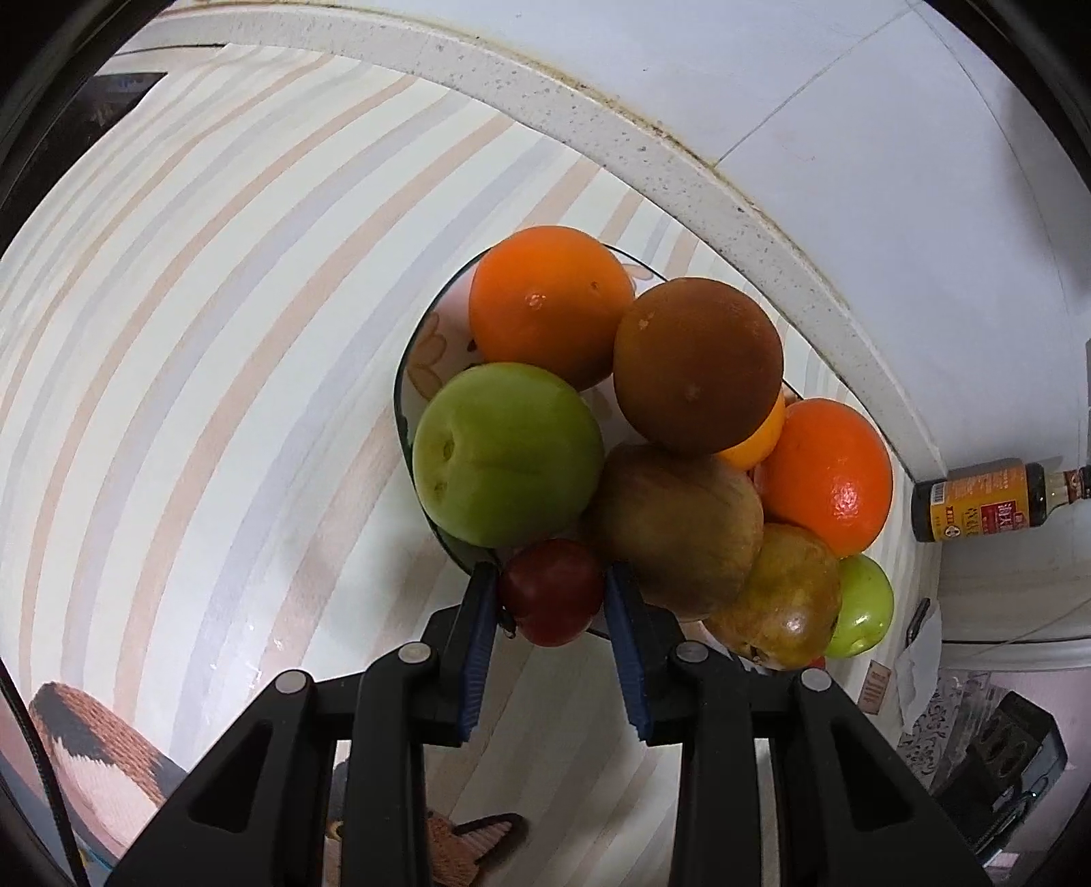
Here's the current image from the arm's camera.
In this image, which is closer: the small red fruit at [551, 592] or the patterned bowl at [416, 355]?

the small red fruit

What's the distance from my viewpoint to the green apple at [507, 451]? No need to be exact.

approx. 100 mm

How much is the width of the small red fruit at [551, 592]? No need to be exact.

approx. 30 mm

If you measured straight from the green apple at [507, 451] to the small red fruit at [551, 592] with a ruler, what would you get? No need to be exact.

approx. 41 mm

